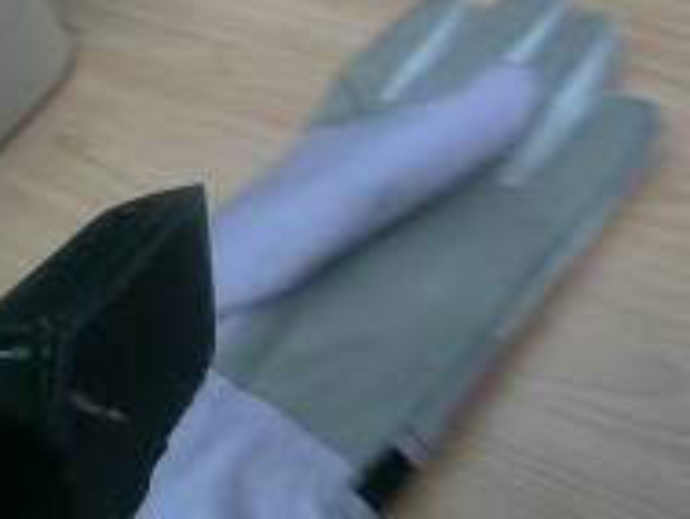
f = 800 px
Which is at a greater distance from the camera, the spot at pixel (421, 45) or the spot at pixel (392, 327)? -> spot at pixel (421, 45)
Quick one: depth of the spot at pixel (67, 49)? I need it in centimetres. Roughly is fine. -> 35
I need the actual distance from the spot at pixel (67, 49) to the spot at pixel (509, 137), not the on-screen one. I need it in centimetres. Roughly is fine. -> 21
Which is closer to the camera if you compare the spot at pixel (31, 517) and the spot at pixel (538, 451)? -> spot at pixel (31, 517)
